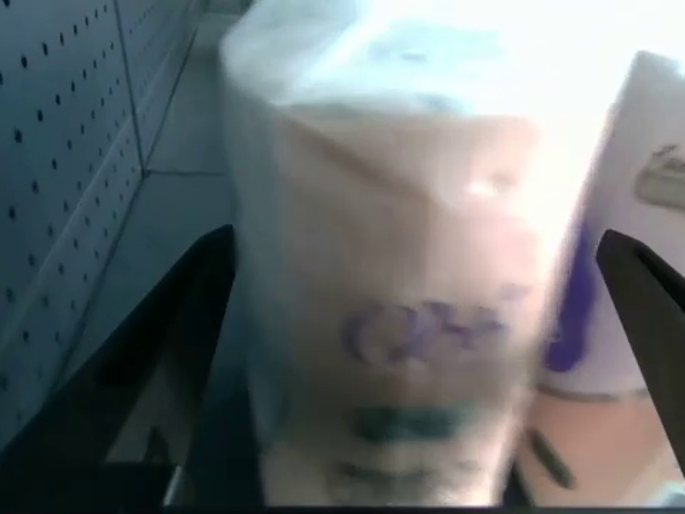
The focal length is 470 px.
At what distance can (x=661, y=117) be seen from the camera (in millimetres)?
128

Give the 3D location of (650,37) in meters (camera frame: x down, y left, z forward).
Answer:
(-0.073, -0.102, 0.147)

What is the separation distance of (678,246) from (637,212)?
0.054 ft

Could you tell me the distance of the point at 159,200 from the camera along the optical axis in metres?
0.450

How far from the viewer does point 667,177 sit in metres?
0.124

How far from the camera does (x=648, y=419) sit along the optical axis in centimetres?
14.2

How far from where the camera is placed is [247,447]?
232 millimetres

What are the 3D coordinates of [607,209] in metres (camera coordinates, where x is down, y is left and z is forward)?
(-0.016, -0.086, 0.145)

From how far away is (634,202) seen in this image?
0.134m

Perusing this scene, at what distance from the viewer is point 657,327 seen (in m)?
0.092

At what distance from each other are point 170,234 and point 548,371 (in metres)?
0.317

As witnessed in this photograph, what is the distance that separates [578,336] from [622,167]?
6.2 cm

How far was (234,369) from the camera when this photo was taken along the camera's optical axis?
27.0 cm

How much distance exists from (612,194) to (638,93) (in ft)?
0.103

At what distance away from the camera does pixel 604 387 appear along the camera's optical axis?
0.154 m

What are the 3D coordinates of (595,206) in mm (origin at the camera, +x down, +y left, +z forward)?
(-17, -85, 150)

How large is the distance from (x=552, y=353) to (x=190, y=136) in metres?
0.521

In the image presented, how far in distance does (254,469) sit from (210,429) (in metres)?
0.033
